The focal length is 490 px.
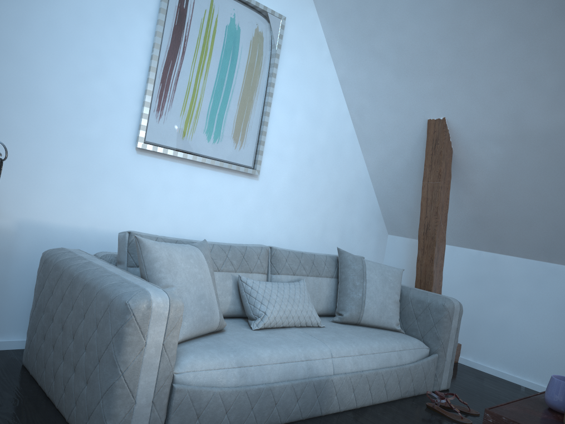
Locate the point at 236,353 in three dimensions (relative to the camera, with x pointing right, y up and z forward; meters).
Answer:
(-0.21, -0.63, 2.21)

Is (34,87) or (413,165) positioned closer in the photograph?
(34,87)

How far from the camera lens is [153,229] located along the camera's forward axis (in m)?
3.17

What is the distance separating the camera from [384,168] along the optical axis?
434 centimetres

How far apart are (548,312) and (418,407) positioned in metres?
1.49

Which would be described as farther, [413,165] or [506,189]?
[413,165]

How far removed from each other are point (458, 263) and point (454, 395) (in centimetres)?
154

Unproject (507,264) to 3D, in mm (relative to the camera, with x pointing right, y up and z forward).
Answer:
(1792, -422, 3935)

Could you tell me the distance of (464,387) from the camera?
3.43 m

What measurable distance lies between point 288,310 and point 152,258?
35.9 inches

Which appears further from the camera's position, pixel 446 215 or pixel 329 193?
pixel 329 193

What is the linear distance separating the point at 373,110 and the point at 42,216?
2.61 m

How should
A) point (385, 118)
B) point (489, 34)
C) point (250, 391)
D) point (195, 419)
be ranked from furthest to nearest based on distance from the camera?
1. point (385, 118)
2. point (489, 34)
3. point (250, 391)
4. point (195, 419)

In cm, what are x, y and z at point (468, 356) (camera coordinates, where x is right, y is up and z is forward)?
(154, -119, 407)

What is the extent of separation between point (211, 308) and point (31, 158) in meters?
1.30

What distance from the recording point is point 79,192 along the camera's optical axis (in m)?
2.84

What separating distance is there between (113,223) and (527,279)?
3.06 meters

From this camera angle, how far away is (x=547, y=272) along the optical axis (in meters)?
3.71

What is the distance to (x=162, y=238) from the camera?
2.56 metres

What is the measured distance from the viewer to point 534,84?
3.05 metres

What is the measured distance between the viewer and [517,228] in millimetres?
3734

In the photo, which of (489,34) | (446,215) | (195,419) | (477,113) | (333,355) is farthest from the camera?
(446,215)

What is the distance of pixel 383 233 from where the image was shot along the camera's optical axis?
4.77 meters
